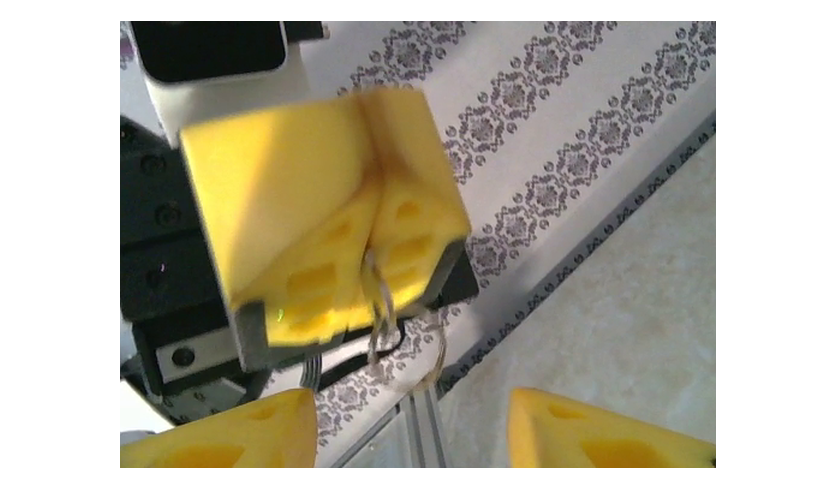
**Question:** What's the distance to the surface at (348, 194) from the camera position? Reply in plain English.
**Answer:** About 2.7 inches from the camera.

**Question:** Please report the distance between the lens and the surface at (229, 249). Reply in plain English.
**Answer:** About 3.0 inches from the camera.

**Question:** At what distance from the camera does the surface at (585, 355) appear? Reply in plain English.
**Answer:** Roughly 19.8 inches.

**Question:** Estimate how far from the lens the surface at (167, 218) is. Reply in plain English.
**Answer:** Maybe 5.0 inches.

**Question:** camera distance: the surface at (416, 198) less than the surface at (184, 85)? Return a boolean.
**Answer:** true

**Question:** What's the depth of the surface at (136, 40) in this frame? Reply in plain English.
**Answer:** Around 4.9 inches.

